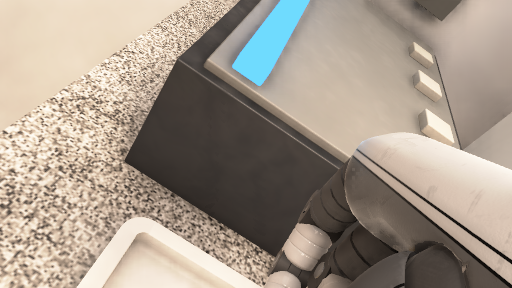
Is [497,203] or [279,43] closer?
[497,203]

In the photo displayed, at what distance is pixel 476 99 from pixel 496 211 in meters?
0.860

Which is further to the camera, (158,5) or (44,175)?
(158,5)

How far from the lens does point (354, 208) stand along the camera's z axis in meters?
0.151

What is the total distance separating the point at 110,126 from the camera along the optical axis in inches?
17.17

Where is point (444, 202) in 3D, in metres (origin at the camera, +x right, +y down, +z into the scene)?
(0.048, 0.015, 0.103)

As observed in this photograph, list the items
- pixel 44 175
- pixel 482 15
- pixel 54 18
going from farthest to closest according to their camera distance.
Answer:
1. pixel 54 18
2. pixel 482 15
3. pixel 44 175

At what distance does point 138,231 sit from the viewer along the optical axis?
0.346 m

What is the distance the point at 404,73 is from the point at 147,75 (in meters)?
0.365

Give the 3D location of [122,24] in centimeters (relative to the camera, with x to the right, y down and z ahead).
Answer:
(-31.3, -28.0, 95.3)

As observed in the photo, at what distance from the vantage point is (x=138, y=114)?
47.0 centimetres

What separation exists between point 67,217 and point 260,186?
171 mm

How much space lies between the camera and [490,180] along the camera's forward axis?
10.0cm

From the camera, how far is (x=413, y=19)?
78.7cm

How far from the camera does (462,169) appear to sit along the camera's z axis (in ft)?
0.359

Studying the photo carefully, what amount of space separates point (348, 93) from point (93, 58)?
794 mm

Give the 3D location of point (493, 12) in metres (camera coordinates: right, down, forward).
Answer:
(0.436, -0.242, 0.746)

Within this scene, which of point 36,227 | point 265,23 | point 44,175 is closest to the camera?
point 36,227

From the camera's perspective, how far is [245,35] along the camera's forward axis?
0.402 m

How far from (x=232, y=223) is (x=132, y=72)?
0.235 metres

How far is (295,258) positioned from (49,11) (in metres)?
1.000

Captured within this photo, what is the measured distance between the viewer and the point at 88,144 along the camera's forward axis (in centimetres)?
40.6

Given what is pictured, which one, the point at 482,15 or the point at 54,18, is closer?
the point at 482,15
